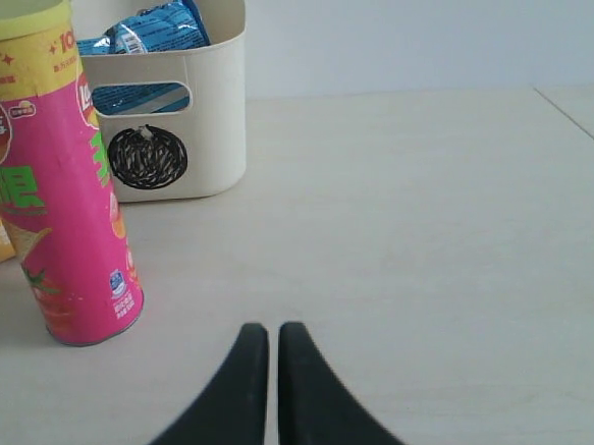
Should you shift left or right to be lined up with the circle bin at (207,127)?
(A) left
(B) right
(A) left
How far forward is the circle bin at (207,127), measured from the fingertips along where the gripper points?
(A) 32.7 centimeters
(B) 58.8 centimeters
(A) 32.7 centimeters
